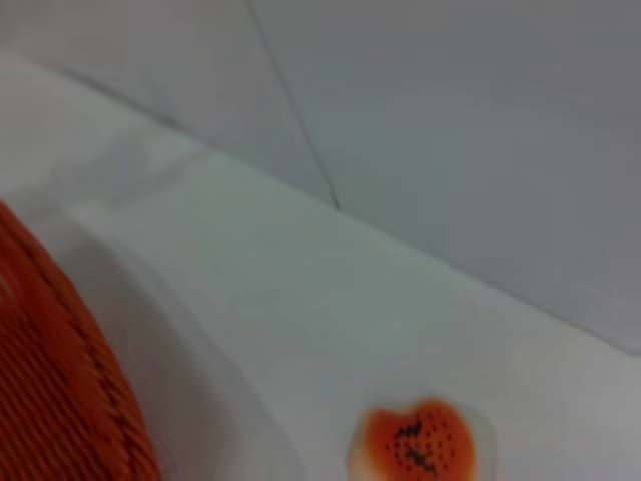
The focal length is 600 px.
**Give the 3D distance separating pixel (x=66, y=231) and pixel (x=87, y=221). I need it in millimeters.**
about 18 millimeters

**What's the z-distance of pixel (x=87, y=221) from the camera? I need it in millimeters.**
about 486 millimeters

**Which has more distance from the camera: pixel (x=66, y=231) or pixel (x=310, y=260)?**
pixel (x=66, y=231)

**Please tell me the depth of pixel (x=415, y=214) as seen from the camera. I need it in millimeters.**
about 347 millimeters

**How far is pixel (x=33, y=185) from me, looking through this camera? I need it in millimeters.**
about 540 millimeters

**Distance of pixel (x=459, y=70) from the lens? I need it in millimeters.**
about 233 millimeters

